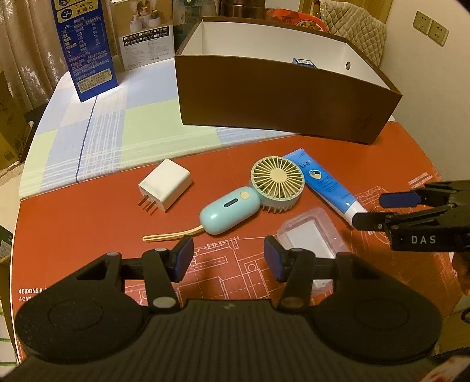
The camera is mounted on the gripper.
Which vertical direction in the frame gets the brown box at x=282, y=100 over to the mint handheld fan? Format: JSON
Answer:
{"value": "down"}
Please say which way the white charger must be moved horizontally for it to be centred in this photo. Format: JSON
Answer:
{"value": "right"}
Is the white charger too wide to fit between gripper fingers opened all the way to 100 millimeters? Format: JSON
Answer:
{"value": false}
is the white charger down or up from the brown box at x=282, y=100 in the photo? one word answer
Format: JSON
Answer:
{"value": "down"}
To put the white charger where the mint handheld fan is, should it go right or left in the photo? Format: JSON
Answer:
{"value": "right"}
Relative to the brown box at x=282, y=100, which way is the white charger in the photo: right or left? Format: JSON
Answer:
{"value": "left"}
